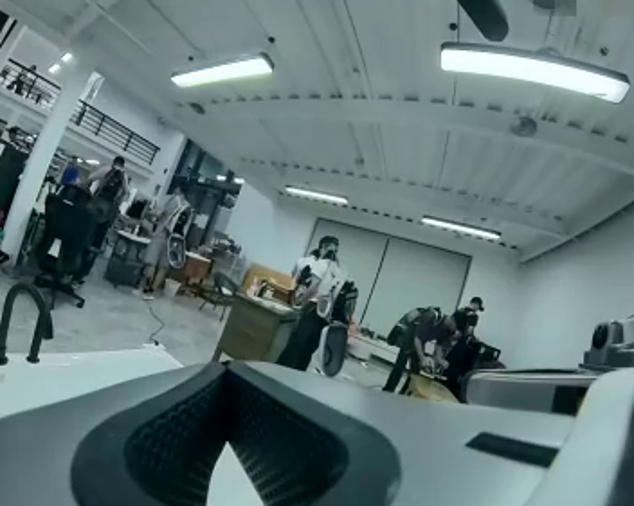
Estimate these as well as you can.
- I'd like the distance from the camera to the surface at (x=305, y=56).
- 2070 mm.
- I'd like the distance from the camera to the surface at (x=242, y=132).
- 3803 mm.
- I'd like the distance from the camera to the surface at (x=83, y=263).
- 1833 mm.
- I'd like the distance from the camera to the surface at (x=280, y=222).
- 5219 mm.
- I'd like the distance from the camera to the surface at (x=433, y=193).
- 4045 mm.
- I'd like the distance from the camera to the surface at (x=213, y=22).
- 1749 mm.
